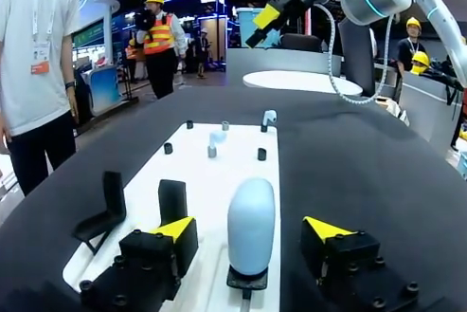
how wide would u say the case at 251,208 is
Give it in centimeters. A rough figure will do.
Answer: 2
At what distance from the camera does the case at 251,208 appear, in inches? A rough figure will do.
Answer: 3
